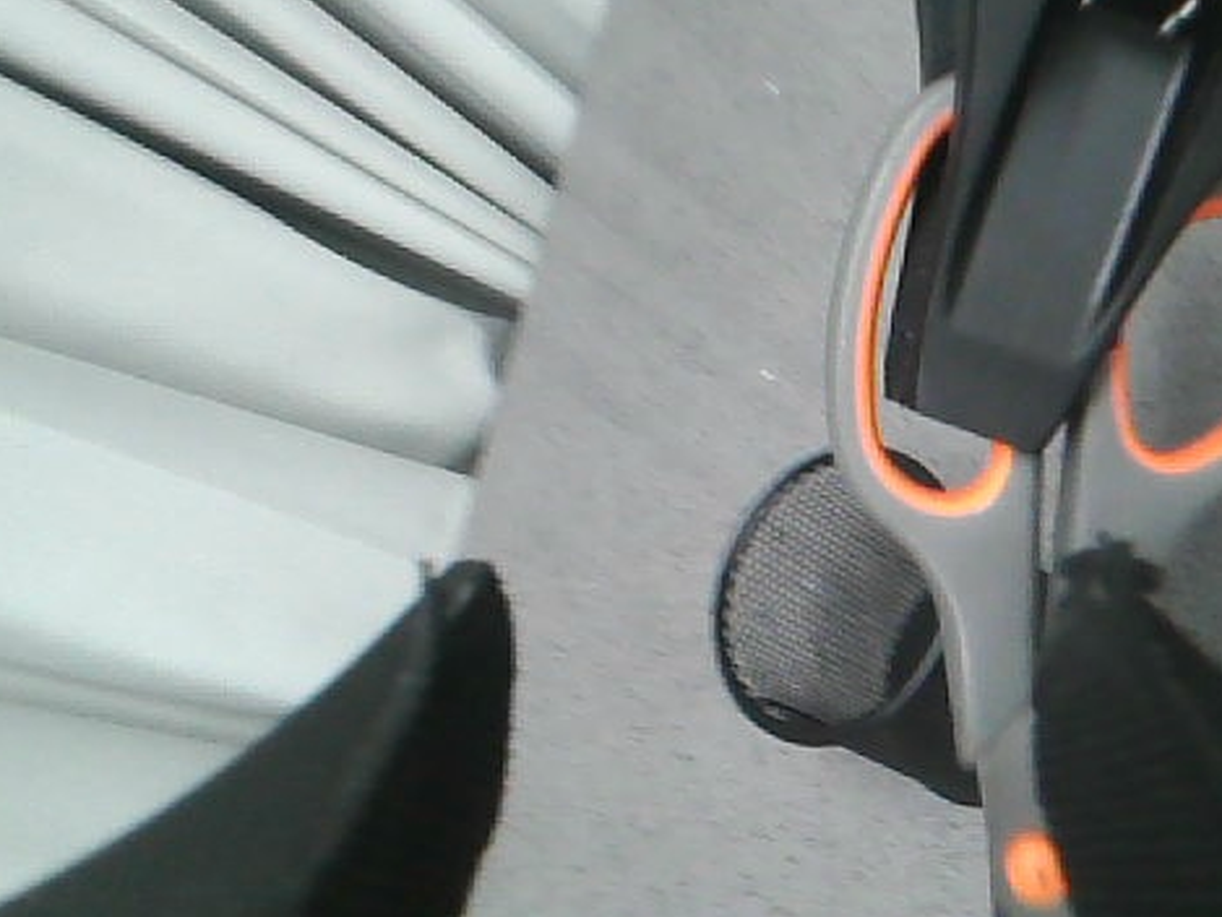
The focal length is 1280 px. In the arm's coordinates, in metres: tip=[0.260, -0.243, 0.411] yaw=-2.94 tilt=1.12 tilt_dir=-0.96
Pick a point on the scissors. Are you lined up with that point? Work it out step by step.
Scissors: pixel (1134, 493)
Going straight down, the gripper lands: right of the picture
Error right in the picture ≈ 0.004 m
Error up in the picture ≈ 0.049 m
Picture right, in the arm's axes = (cos(yaw), sin(yaw)) = (cos(-2.94), sin(-2.94)) = (-0.980, -0.200)
Picture up, in the arm's axes = (-sin(yaw), cos(yaw)) = (0.200, -0.980)
Move = error right × picture right + error up × picture up = 0.004 × (-0.980, -0.200) + 0.049 × (0.200, -0.980) = (0.006, -0.049) m
Goal = tip + move = (0.260, -0.243) + (0.006, -0.049) = (0.266, -0.292) m
Distance to move = √(0.006² + (-0.049)²) = 0.049 m
Lined up (within 0.02 m)? 0.049 ≥ 0.02, so no
